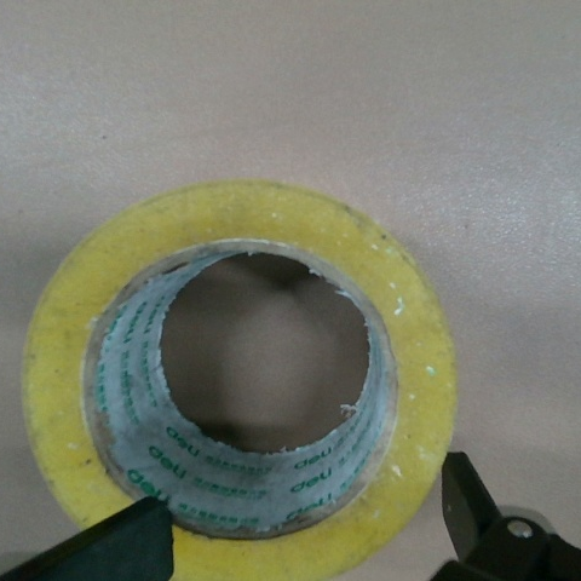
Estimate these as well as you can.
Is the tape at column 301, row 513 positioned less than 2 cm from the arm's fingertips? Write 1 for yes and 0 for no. 0
